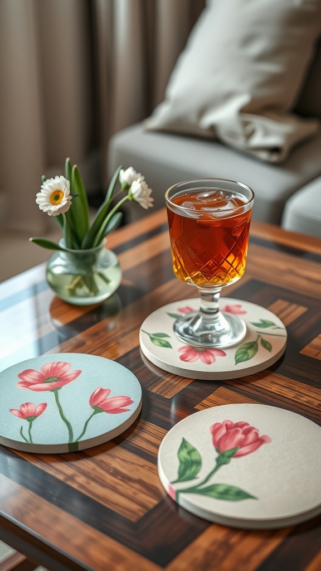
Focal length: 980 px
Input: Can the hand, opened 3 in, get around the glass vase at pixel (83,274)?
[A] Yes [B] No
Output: [A]
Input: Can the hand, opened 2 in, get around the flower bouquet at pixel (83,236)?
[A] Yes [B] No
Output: [B]
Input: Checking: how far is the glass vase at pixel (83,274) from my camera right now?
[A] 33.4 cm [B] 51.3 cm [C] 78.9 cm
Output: [C]
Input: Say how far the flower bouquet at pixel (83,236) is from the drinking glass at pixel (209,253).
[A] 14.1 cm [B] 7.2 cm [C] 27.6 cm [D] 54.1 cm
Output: [A]
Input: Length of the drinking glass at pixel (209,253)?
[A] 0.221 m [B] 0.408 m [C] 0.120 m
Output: [C]
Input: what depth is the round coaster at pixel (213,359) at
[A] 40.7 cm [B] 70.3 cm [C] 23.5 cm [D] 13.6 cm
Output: [B]
